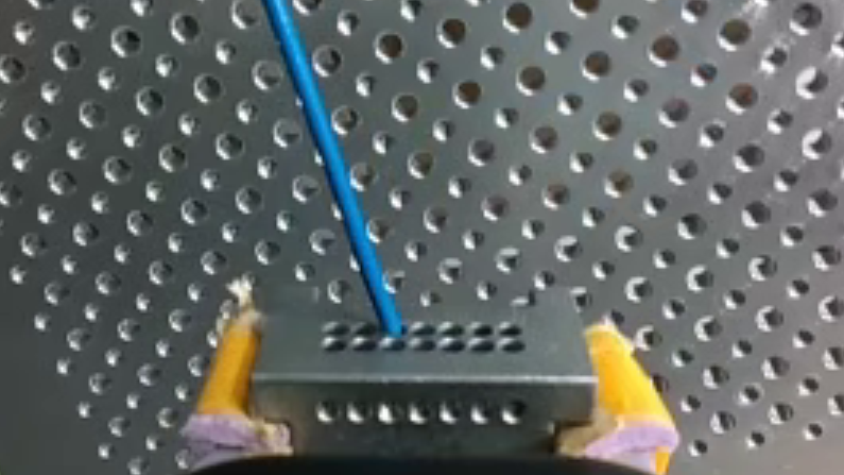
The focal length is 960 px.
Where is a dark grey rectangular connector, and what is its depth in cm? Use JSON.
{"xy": [466, 387], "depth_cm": 11.6}
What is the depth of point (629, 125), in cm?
29.9
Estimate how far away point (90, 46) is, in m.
0.30
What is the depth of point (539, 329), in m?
0.12
